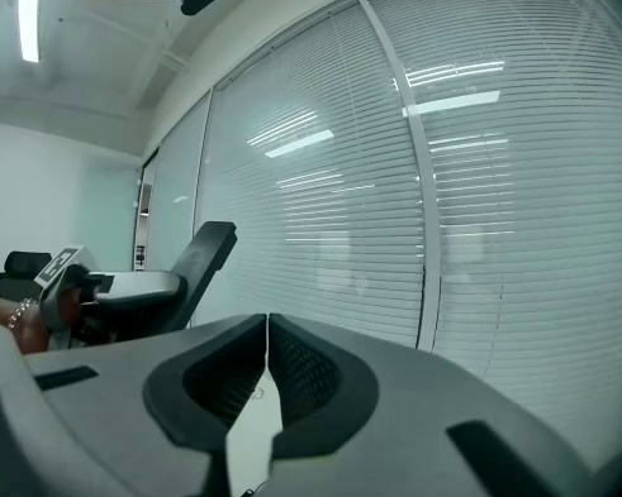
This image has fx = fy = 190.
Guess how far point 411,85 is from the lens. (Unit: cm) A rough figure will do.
43 cm
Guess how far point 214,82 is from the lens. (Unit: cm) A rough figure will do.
94 cm
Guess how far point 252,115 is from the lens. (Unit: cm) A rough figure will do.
76 cm
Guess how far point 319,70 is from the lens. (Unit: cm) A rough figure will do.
59 cm
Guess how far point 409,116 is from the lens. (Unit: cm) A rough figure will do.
42 cm
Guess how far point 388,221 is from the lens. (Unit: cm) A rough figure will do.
50 cm
